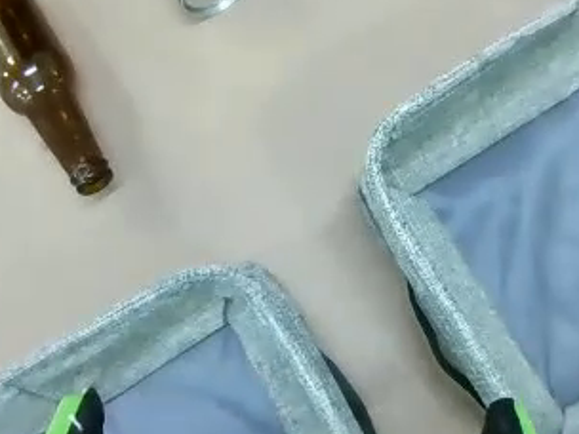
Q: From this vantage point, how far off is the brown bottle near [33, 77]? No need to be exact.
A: roughly 42 cm
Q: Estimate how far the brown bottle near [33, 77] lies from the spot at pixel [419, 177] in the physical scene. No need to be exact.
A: roughly 25 cm
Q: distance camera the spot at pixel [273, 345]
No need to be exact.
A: roughly 39 cm
